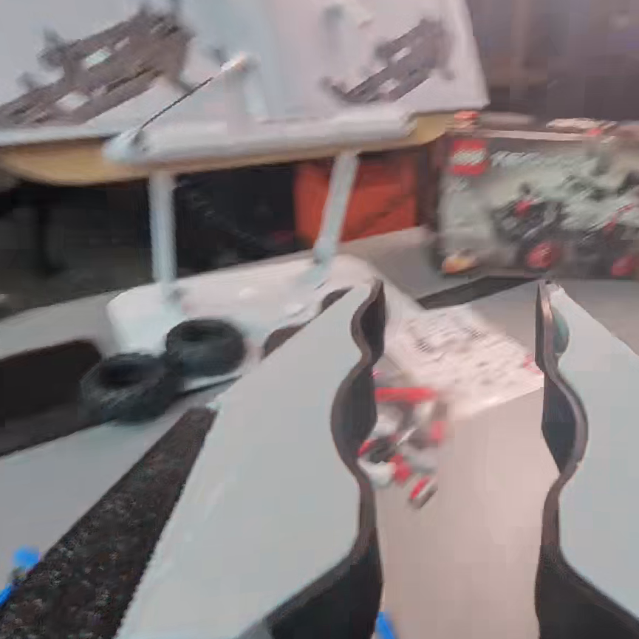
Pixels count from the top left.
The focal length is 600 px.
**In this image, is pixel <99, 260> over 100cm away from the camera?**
Yes.

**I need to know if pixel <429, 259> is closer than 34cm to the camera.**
No.

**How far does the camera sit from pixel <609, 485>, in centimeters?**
7.3cm.

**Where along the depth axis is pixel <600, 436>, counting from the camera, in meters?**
0.082m.

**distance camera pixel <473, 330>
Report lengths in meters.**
0.492m.

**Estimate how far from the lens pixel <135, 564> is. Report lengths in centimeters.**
7.6cm.

